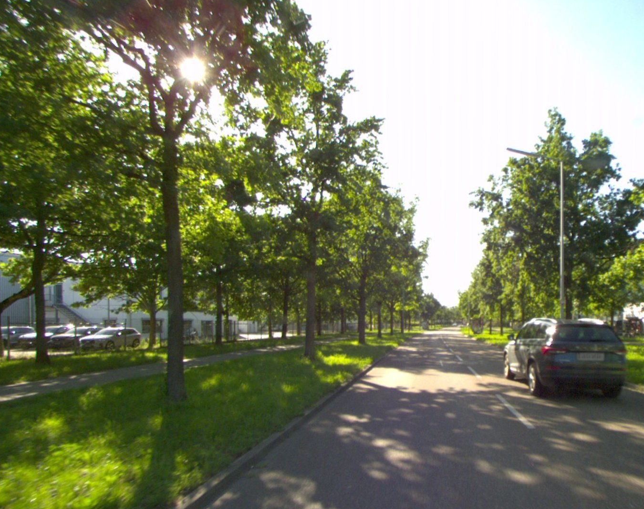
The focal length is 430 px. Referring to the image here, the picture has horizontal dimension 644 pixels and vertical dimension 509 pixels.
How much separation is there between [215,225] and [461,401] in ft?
19.6

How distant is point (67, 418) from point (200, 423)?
92.6 inches

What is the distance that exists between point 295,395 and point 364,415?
6.33 ft

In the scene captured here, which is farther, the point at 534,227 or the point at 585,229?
the point at 534,227

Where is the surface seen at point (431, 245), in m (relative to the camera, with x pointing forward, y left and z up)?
(33.74, -8.78, 0.80)

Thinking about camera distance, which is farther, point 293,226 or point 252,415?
point 293,226

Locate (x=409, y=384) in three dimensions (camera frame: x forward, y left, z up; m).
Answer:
(11.47, -2.44, -3.56)

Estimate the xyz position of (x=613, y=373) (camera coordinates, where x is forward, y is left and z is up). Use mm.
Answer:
(5787, -4525, -1777)

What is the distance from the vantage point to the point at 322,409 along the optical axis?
27.1ft

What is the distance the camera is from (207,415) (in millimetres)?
7760

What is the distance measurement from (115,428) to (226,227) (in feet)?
14.8

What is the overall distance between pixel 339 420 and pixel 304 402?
3.76ft

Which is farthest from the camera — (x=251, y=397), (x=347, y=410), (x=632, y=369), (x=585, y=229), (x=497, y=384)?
(x=585, y=229)

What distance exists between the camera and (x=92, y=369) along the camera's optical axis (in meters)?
14.6

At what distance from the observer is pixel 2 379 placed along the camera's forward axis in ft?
42.2

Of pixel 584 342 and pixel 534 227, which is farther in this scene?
pixel 534 227

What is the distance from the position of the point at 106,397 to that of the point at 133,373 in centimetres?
550

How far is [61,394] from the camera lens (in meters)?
10.9

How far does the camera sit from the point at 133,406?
8.59m

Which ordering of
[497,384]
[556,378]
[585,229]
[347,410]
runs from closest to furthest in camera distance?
[556,378], [347,410], [497,384], [585,229]

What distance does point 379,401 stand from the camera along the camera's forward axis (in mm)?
9108

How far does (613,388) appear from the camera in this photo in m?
5.69

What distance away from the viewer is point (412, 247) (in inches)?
1172
